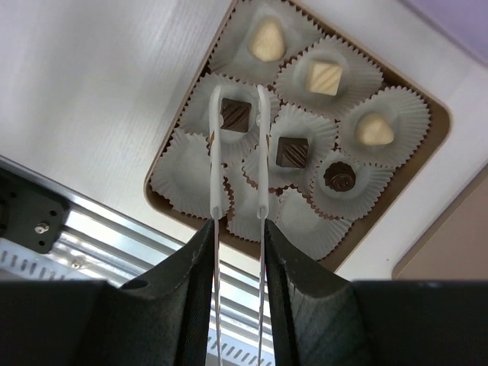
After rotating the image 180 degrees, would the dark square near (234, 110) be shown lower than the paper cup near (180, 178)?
Yes
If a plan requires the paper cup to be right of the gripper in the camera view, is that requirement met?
No
